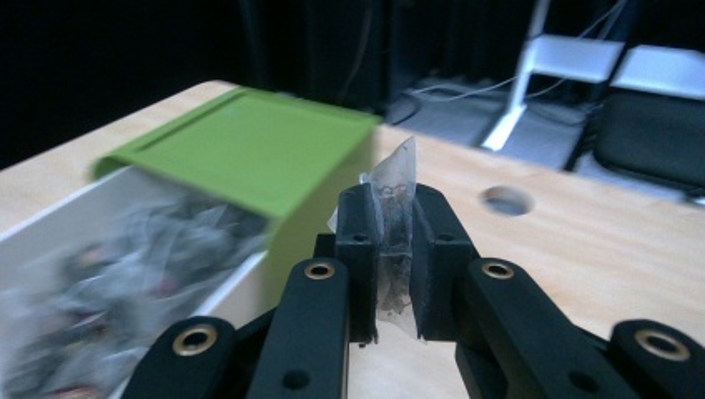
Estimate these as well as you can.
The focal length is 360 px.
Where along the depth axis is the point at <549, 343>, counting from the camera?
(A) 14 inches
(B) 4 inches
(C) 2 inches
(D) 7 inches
(C) 2 inches
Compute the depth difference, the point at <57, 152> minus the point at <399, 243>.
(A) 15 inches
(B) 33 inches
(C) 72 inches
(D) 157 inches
(A) 15 inches
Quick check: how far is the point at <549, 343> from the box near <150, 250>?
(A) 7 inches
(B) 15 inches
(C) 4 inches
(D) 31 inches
(A) 7 inches
